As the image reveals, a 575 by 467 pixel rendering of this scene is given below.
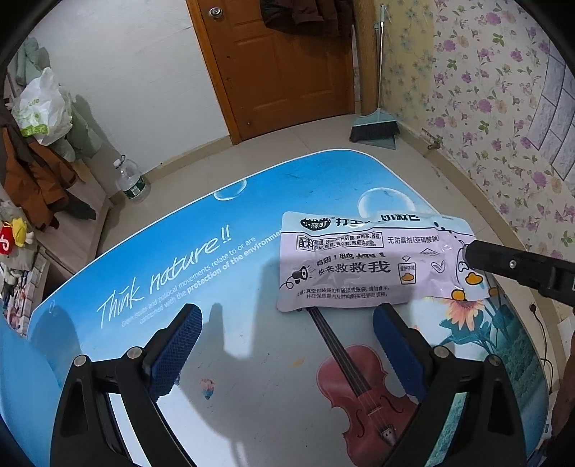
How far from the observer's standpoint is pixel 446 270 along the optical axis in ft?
0.371

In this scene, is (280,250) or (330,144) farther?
(330,144)

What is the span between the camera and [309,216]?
16.7 centimetres

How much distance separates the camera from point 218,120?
3.866 ft

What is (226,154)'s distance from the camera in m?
1.280

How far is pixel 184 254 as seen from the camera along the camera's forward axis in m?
0.167

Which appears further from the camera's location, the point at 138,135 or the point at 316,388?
the point at 138,135

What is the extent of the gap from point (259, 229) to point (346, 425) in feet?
0.479

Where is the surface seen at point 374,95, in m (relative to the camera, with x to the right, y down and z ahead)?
(0.542, -0.921, 1.073)

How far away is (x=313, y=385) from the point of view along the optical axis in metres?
0.100

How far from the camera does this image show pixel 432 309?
0.109 m

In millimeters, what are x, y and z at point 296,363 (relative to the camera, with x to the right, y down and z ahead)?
(5, 65, 109)

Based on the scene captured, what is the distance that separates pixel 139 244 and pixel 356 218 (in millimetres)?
200

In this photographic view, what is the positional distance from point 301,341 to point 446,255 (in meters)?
0.107

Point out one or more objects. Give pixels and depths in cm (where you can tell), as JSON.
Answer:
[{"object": "pale lilac snack packet", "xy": [352, 266], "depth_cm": 13.6}, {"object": "wooden door", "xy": [288, 72], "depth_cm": 103.5}, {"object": "large water bottle", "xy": [131, 181]}, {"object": "blue printed table", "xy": [162, 273], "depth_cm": 15.9}, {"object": "plastic bag", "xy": [43, 108]}]

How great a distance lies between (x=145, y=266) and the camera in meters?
0.167

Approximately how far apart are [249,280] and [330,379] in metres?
0.081

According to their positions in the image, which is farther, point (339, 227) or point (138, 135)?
point (138, 135)
